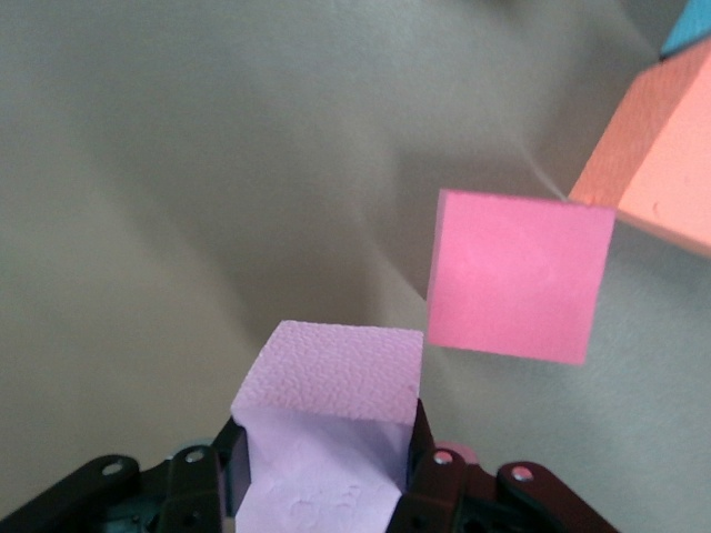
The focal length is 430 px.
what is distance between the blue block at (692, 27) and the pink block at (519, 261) roughly 118 millimetres
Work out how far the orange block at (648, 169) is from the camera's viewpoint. Roughly 145 millimetres.
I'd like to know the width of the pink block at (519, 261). About 60 millimetres across.
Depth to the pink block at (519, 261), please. 157 millimetres or so.
